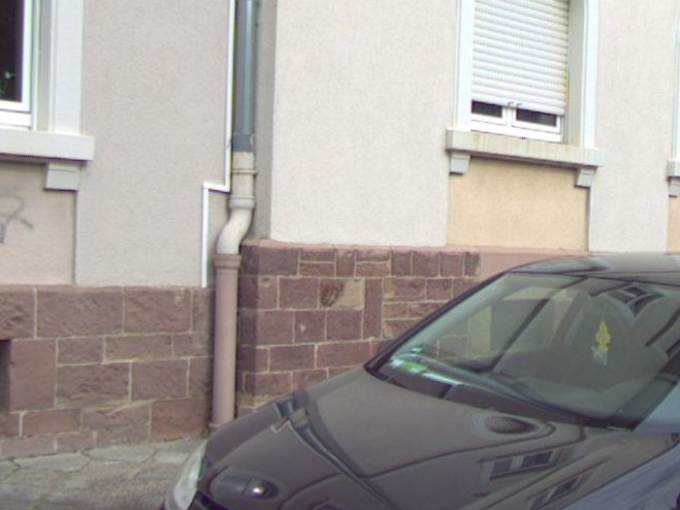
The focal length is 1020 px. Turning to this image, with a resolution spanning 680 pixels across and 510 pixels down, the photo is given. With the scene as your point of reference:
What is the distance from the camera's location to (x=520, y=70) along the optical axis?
27.4ft

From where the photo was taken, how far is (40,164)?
5800mm

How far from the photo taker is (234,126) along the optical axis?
6636mm

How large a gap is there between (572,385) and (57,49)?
3.32 meters

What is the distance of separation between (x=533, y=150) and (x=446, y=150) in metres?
0.91

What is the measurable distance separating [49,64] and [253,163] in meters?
1.45

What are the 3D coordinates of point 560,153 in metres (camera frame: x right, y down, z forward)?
(1.78, -0.79, 8.39)

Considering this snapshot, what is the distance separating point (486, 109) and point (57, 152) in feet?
12.3

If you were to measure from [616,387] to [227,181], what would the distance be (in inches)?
117

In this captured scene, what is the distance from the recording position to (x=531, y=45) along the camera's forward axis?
27.7 ft

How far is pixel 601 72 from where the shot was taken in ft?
28.9

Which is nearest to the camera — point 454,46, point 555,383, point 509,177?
point 555,383

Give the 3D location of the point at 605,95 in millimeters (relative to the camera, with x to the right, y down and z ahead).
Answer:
(2272, -1319, 8920)

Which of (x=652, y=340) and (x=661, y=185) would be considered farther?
(x=661, y=185)

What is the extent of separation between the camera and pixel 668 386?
14.7 ft

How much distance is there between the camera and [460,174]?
7.80 m

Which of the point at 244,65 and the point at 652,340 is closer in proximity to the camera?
the point at 652,340

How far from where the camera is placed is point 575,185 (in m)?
8.74

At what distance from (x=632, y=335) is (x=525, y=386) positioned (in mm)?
528

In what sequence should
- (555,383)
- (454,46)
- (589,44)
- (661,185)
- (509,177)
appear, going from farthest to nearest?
(661,185)
(589,44)
(509,177)
(454,46)
(555,383)

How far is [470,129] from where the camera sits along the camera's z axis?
7.65 m

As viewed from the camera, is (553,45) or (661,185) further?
(661,185)

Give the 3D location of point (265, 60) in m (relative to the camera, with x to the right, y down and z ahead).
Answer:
(-0.49, -1.21, 6.61)
